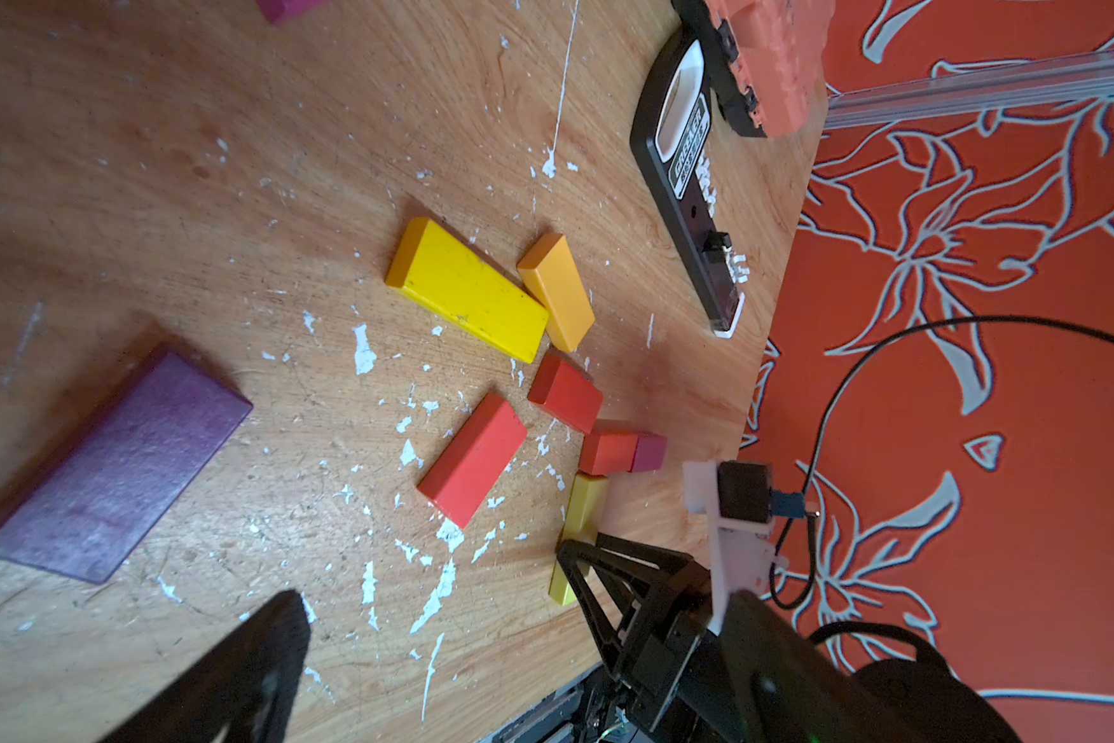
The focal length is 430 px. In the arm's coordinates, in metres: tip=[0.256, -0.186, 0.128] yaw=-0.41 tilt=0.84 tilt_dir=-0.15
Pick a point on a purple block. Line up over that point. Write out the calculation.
Purple block: pixel (96, 499)
Going straight down, the gripper lands at: (304, 452)
Gap right in the picture: about -0.059 m
Gap up in the picture: about 0.013 m (measured parallel to the ground, though from here the point appears below the landing spot)
Picture right, in the arm's axes = (cos(yaw), sin(yaw)) = (cos(-0.41), sin(-0.41)) = (0.917, -0.399)
Picture up, in the arm's axes = (-sin(yaw), cos(yaw)) = (0.399, 0.917)
Move = gap right * picture right + gap up * picture up = -0.059 * (0.917, -0.399) + 0.013 * (0.399, 0.917) = (-0.049, 0.035) m
Target = tip + move = (0.256, -0.186) + (-0.049, 0.035) = (0.207, -0.151) m
Length of the move = sqrt((-0.049)^2 + 0.035^2) = 0.060 m
Lined up already (within 0.02 m)? 0.060 >= 0.02, so no
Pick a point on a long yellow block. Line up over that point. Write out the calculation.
Long yellow block: pixel (439, 274)
Going straight down, the gripper lands at: (304, 452)
Gap right in the picture: about 0.057 m
Gap up in the picture: about 0.063 m
Picture right, in the arm's axes = (cos(yaw), sin(yaw)) = (cos(-0.41), sin(-0.41)) = (0.917, -0.399)
Picture up, in the arm's axes = (-sin(yaw), cos(yaw)) = (0.399, 0.917)
Move = gap right * picture right + gap up * picture up = 0.057 * (0.917, -0.399) + 0.063 * (0.399, 0.917) = (0.077, 0.035) m
Target = tip + move = (0.256, -0.186) + (0.077, 0.035) = (0.333, -0.151) m
Length of the move = sqrt(0.077^2 + 0.035^2) = 0.085 m
Lined up already (within 0.02 m)? 0.085 >= 0.02, so no
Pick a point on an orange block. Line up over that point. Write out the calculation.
Orange block: pixel (609, 449)
Going straight down, the gripper lands at: (304, 452)
Gap right in the picture: about 0.204 m
Gap up in the picture: about -0.064 m
Picture right, in the arm's axes = (cos(yaw), sin(yaw)) = (cos(-0.41), sin(-0.41)) = (0.917, -0.399)
Picture up, in the arm's axes = (-sin(yaw), cos(yaw)) = (0.399, 0.917)
Move = gap right * picture right + gap up * picture up = 0.204 * (0.917, -0.399) + (-0.064) * (0.399, 0.917) = (0.162, -0.140) m
Target = tip + move = (0.256, -0.186) + (0.162, -0.140) = (0.418, -0.326) m
Length of the move = sqrt(0.162^2 + (-0.140)^2) = 0.214 m
Lined up already (within 0.02 m)? 0.214 >= 0.02, so no
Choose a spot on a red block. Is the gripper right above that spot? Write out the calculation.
Red block: pixel (469, 467)
Going straight down, the gripper lands at: (304, 452)
Gap right in the picture: about 0.071 m
Gap up in the picture: about -0.028 m
Picture right, in the arm's axes = (cos(yaw), sin(yaw)) = (cos(-0.41), sin(-0.41)) = (0.917, -0.399)
Picture up, in the arm's axes = (-sin(yaw), cos(yaw)) = (0.399, 0.917)
Move = gap right * picture right + gap up * picture up = 0.071 * (0.917, -0.399) + (-0.028) * (0.399, 0.917) = (0.054, -0.054) m
Target = tip + move = (0.256, -0.186) + (0.054, -0.054) = (0.310, -0.240) m
Length of the move = sqrt(0.054^2 + (-0.054)^2) = 0.076 m
Lined up (within 0.02 m)? 0.076 >= 0.02, so no
